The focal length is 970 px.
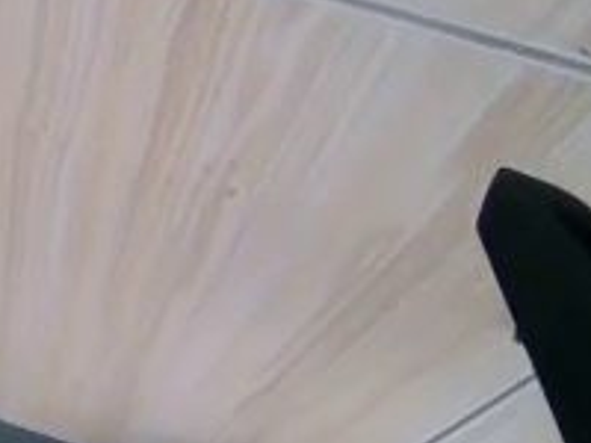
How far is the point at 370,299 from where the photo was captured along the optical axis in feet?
2.128

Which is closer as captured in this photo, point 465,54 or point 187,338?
point 465,54

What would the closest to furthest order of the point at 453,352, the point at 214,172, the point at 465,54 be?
the point at 465,54 < the point at 214,172 < the point at 453,352

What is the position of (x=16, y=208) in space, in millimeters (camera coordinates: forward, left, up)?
(623, 180, 9)

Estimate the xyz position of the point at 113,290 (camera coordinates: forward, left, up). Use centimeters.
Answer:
(69.7, 12.9, -4.9)

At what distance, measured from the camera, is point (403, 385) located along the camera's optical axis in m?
0.746

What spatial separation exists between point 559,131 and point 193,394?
43.8 cm

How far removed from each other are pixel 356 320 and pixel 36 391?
1.197 ft

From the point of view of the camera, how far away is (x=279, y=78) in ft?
1.581

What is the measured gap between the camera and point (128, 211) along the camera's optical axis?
606 millimetres

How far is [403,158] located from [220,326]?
248 mm

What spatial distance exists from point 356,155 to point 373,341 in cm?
20.7

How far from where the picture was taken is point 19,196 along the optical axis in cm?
60.9

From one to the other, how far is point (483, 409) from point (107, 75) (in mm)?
399

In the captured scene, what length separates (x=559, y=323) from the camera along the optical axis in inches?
4.84

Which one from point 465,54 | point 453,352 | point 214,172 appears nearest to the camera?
point 465,54

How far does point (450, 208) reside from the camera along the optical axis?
1.817 feet

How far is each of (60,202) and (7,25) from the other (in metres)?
0.160

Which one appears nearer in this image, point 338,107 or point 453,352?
point 338,107

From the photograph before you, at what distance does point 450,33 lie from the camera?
447 millimetres

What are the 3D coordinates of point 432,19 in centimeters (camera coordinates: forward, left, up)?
(44.0, -5.4, 8.5)

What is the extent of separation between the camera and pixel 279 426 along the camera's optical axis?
86.0 centimetres
